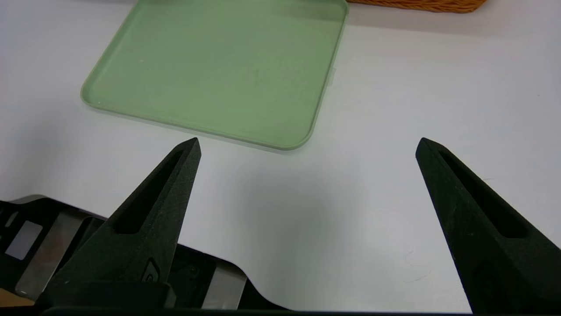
Checking: how far is point (344, 204) from my camera right now? Measure in cm. Tell me briefly.
Depth: 32.4 cm.
Give me the direct distance from point (19, 121) to point (460, 86). Measure in cm. Tell me briefly.
65.8 cm
Give me the depth of point (71, 191). Measure in cm. Tell me briefly.
Close to 38.9 cm.
Of point (19, 121) and point (464, 79), which is a longer way from the camera? Tell me briefly.
Looks like point (19, 121).
Guess how far point (314, 43) is from the lens. Measure in cm. Tell me briefly.
Roughly 41.6 cm from the viewpoint.
